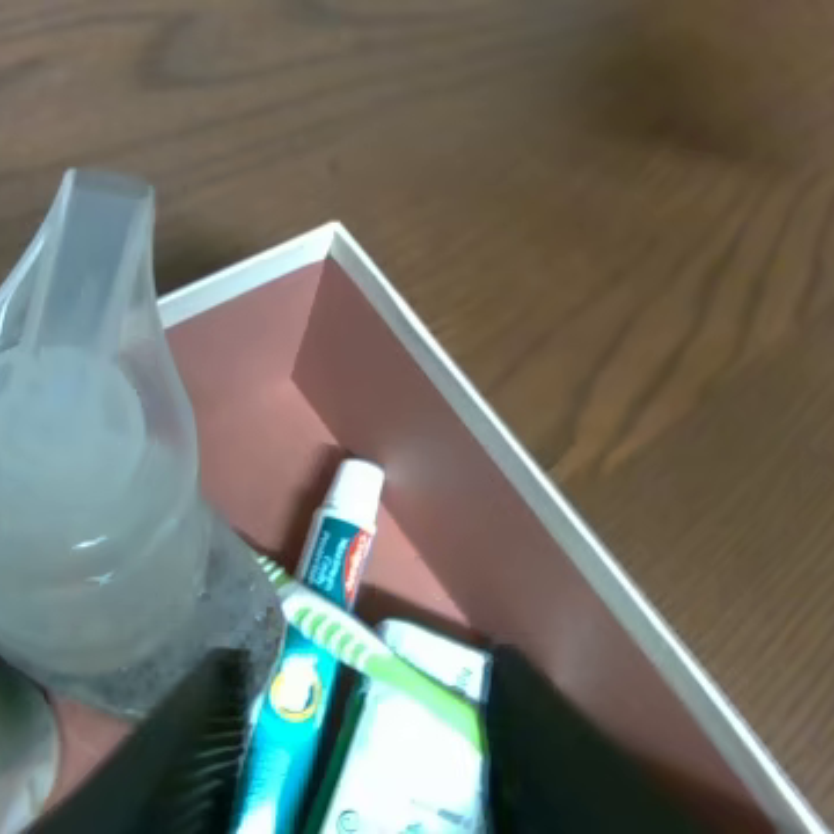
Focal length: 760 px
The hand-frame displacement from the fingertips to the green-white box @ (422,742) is 2.2 cm to the right, 10.1 cm down and 7.8 cm forward.
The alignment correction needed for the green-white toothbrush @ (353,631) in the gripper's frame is 0.2 cm to the right and 7.9 cm down.
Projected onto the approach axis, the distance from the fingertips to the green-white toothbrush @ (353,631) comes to 9.8 cm.
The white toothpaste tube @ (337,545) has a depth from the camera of 23.9 cm.
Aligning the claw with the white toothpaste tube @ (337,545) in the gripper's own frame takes 0.3 cm to the left and 6.9 cm down.
